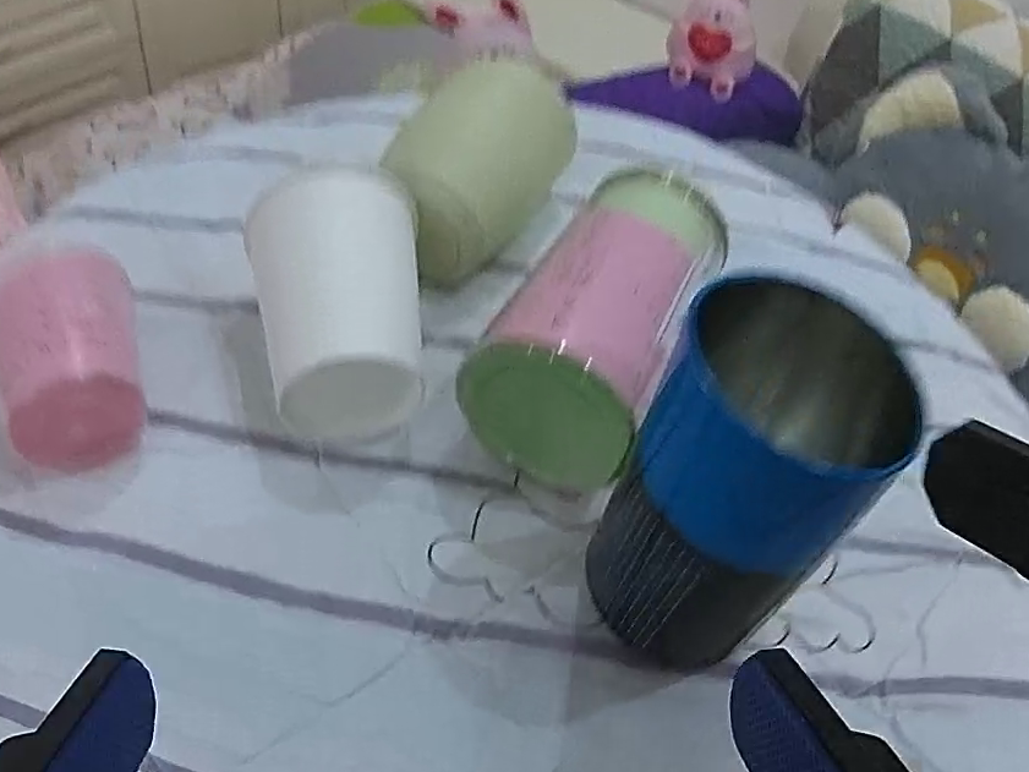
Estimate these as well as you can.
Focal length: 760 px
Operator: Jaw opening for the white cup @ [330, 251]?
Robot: 5.7 cm
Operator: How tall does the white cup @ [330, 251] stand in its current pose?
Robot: 6.7 cm
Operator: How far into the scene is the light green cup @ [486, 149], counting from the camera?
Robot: 31.3 cm
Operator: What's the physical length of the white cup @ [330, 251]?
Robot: 10.4 cm
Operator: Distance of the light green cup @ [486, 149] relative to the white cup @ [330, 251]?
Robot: 9.9 cm
